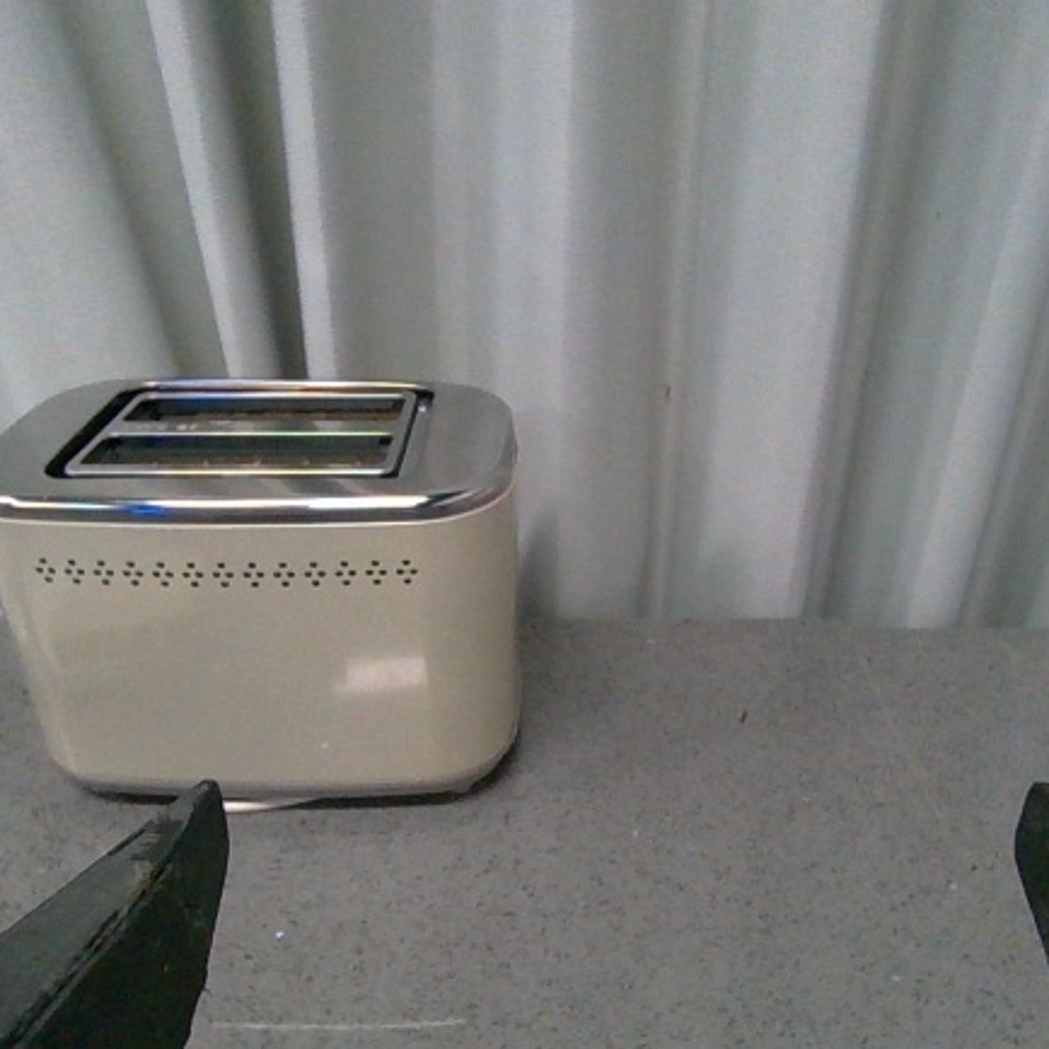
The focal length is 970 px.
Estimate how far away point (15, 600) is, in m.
0.44
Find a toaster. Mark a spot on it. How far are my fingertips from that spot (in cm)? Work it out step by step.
Where the fingertips would meet: at (599, 808), depth ≈ 10.0 cm
Toaster: at (257, 574), depth ≈ 42.0 cm
Ahead = object depth - fingertip depth = 42.0 - 10.0 = 32.0 cm
Right of the fingertips ≈ -12.4 cm
Down from the fingertips ≈ -3.0 cm
Distance = sqrt(ahead^2 + right^2 + down^2) = sqrt(32.0^2 + (-12.4)^2 + (-3.0)^2) = 34.4 cm
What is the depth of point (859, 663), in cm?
62.4
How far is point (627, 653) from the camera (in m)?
0.63
